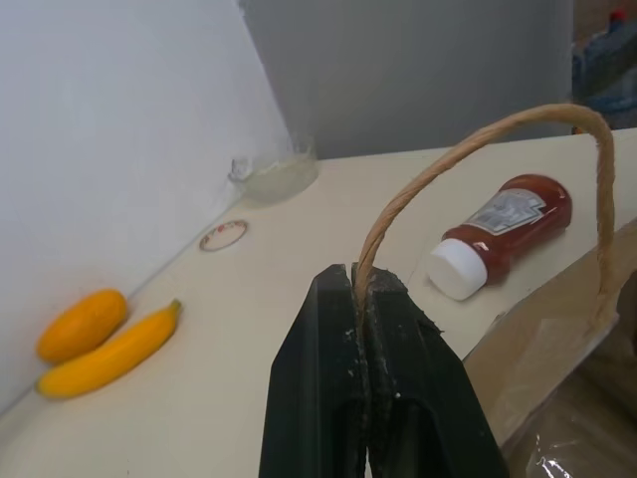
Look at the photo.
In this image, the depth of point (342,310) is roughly 2.9 inches.
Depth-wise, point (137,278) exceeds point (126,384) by 7.0 inches.
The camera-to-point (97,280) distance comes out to 22.0 inches.
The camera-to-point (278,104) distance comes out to 32.9 inches.
